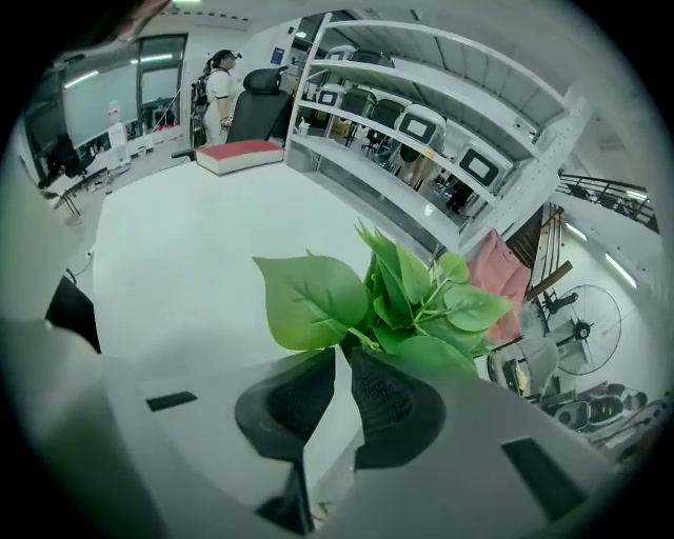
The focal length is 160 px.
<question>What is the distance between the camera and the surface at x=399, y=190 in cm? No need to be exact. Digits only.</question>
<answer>130</answer>
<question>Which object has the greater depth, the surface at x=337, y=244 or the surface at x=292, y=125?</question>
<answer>surface at x=292, y=125</answer>
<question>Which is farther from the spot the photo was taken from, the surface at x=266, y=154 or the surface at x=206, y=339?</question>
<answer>surface at x=266, y=154</answer>
